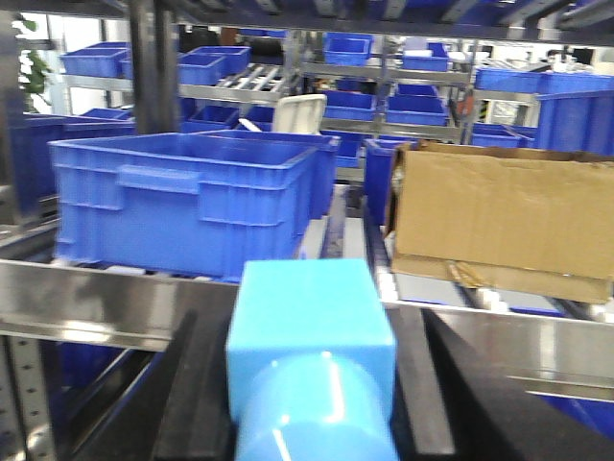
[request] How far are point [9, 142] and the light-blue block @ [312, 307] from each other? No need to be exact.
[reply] 32 inches
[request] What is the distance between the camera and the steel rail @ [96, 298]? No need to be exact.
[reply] 22 inches
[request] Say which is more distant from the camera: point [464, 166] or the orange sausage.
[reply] I don't see an orange sausage.
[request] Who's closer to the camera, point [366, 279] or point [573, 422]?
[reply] Point [573, 422]
